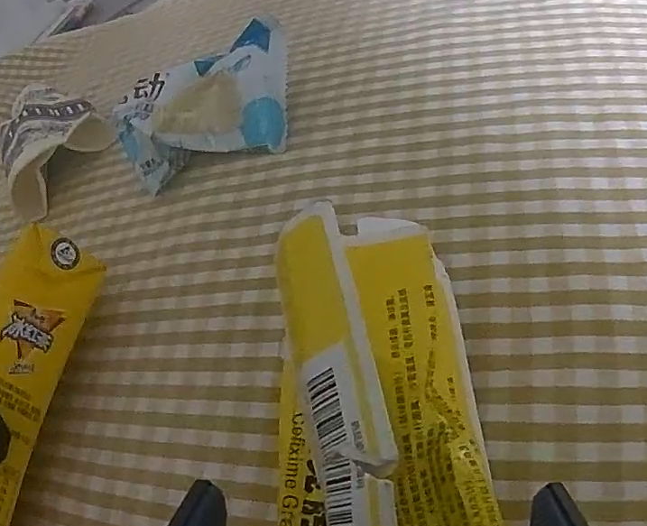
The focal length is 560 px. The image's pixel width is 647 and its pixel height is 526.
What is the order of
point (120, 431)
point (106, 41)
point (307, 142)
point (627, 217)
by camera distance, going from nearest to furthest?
point (627, 217)
point (120, 431)
point (307, 142)
point (106, 41)

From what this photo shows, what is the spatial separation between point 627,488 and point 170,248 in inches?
7.37

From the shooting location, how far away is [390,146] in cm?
21.3

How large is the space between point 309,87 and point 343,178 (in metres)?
0.072

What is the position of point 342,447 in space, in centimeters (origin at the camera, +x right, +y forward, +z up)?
(0.3, 9.8, -3.4)

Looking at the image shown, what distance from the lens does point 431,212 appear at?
0.606 feet

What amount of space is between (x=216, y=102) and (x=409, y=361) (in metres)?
0.166

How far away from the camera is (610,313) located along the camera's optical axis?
0.458 feet

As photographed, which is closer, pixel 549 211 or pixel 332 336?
pixel 332 336

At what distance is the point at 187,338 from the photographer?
0.192 meters

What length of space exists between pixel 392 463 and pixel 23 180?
26.7 cm

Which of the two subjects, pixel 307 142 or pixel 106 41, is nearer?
pixel 307 142

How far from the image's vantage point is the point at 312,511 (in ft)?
0.396

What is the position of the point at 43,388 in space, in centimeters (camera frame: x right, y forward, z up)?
(-9.8, 17.1, -3.9)

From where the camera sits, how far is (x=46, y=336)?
176 mm

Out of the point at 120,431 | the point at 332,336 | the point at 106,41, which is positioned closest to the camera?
the point at 332,336

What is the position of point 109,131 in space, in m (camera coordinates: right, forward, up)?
(-0.126, 0.305, 0.080)

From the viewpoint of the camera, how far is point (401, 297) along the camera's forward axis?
123 mm

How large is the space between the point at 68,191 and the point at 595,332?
0.278m

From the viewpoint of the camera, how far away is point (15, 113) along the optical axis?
0.297 metres

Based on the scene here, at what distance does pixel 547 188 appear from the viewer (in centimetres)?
17.4

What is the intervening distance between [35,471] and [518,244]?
0.194m
